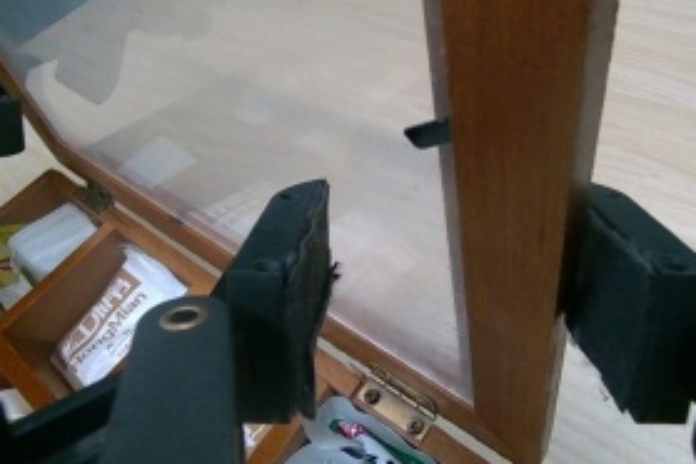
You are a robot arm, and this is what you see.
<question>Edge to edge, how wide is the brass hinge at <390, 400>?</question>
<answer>1.1 cm</answer>
